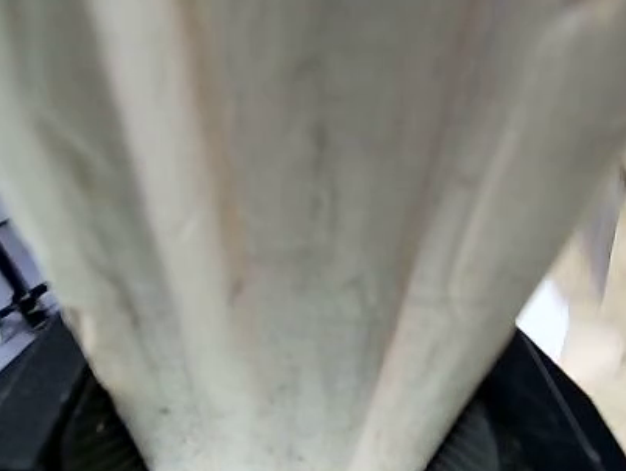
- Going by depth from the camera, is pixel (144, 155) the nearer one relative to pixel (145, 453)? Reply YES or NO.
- YES
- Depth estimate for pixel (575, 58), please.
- About 3.5 centimeters
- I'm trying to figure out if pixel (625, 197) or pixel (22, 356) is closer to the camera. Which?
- Pixel (22, 356)
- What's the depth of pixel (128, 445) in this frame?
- About 6.6 centimeters
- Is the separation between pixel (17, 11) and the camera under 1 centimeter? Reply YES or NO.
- NO
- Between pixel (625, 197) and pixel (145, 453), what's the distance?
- About 21.5 centimeters
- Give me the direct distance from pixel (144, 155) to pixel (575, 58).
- About 3.4 centimeters
